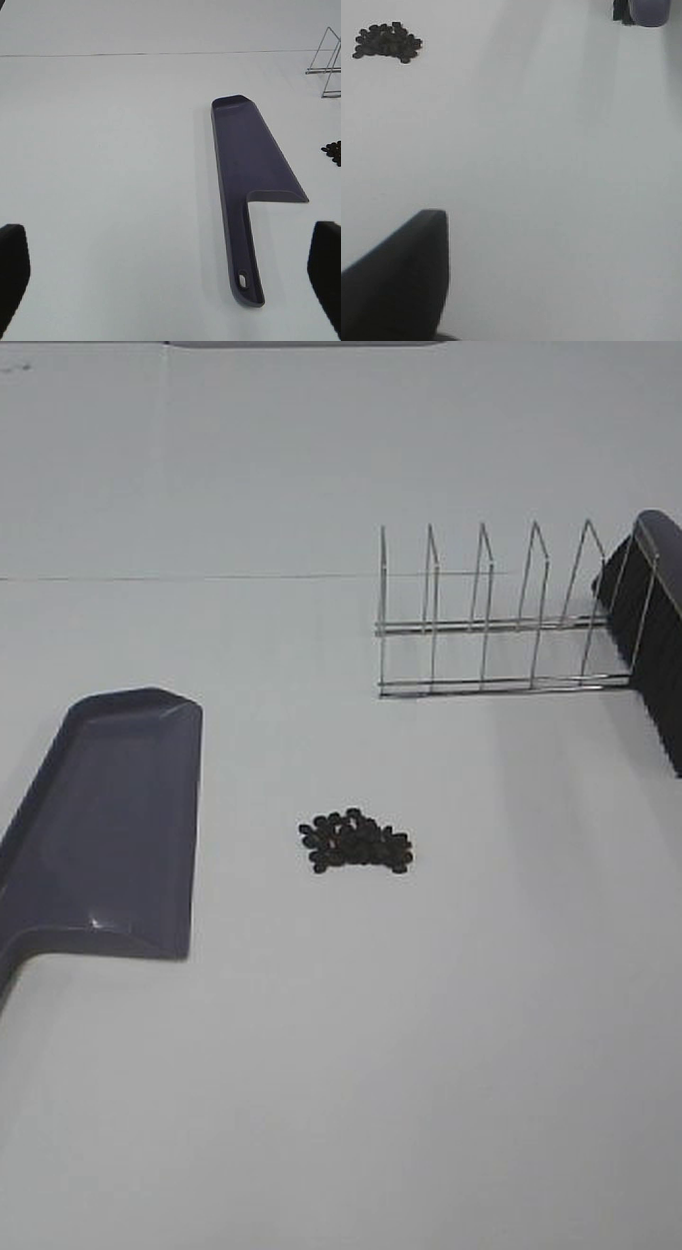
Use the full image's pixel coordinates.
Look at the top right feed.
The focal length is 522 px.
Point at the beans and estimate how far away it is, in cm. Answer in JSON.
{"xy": [388, 42], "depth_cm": 51.0}
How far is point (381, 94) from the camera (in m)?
0.470
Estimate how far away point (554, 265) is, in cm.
36.0
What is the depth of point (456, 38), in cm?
51.3
